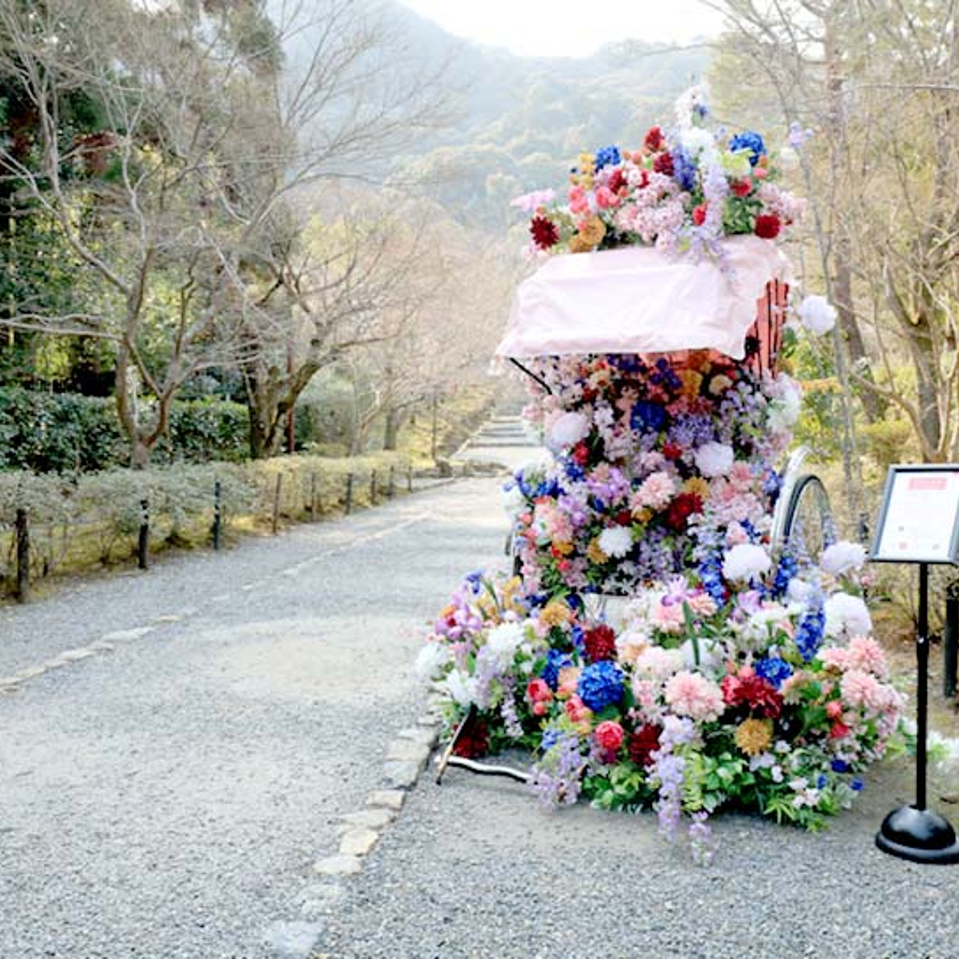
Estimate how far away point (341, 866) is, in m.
2.984
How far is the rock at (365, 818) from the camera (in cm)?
337.5
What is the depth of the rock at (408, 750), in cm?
409.8
